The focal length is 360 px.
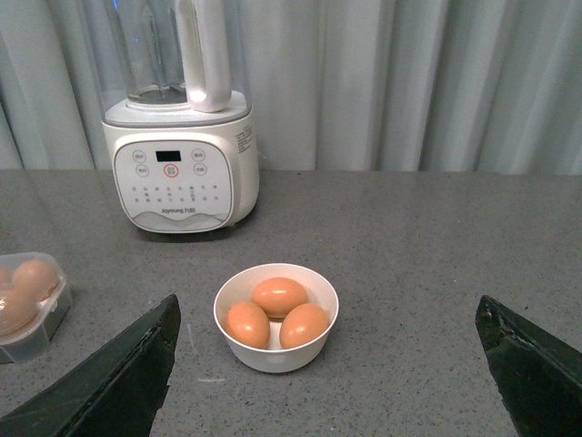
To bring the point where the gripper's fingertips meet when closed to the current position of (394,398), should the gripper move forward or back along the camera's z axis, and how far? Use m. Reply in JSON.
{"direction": "forward", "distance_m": 0.212}

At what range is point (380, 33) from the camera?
0.613m

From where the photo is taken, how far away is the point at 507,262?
478mm

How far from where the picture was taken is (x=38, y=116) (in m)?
0.678

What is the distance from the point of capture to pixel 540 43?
2.102ft

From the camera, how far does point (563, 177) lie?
2.303 ft

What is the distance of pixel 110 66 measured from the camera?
472 mm

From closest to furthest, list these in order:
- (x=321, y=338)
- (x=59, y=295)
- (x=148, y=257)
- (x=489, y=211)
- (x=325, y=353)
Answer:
(x=321, y=338) → (x=325, y=353) → (x=59, y=295) → (x=148, y=257) → (x=489, y=211)

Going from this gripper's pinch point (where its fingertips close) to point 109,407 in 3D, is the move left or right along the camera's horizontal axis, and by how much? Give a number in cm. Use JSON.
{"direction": "left", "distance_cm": 4.3}

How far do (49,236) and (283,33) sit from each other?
499 millimetres

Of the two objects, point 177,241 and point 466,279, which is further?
point 177,241

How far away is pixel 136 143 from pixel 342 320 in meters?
0.321

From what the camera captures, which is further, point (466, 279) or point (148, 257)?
point (148, 257)

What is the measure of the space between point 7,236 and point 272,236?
1.327 feet

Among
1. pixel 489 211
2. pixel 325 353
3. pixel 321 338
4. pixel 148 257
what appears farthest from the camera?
pixel 489 211

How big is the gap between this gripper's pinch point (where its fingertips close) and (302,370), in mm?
262

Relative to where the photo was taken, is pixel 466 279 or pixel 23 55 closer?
pixel 466 279

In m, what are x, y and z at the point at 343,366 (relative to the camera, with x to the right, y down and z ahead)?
(0.049, 0.135, 0.341)

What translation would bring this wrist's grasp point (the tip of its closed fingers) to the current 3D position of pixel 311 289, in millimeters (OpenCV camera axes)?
(13, 48, 288)

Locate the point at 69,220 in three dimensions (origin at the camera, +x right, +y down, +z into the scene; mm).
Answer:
(-361, -4, 584)

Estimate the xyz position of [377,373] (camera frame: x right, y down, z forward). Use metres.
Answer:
(0.080, 0.139, 0.334)

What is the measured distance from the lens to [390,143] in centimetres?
73.5

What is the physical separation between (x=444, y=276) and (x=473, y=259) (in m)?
0.063

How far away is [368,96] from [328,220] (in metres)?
0.261

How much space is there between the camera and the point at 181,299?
422 millimetres

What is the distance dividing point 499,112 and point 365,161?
11.29 inches

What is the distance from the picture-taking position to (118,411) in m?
0.072
